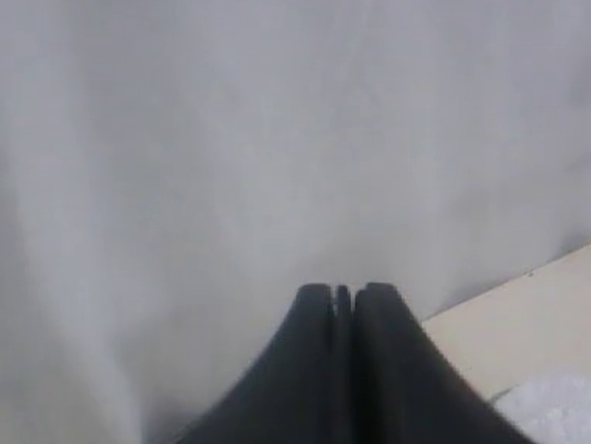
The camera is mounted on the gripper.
1. I want to know how far the surface at (255, 120) is from the camera.
(a) 0.21 metres
(b) 0.65 metres
(c) 0.37 metres
(d) 1.14 metres
b
2. Find the distance between the surface at (135, 194) and the camera.
(a) 0.15 metres
(b) 0.62 metres
(c) 0.30 metres
(d) 0.07 metres
b
3. what's the gap in depth from the surface at (140, 162) to the surface at (297, 272)
(a) 0.17 metres
(b) 0.26 metres
(c) 0.11 metres
(d) 0.08 metres
c
4. Is the surface at (495, 443) further back in the scene than the surface at (255, 16)?
(a) No
(b) Yes
a
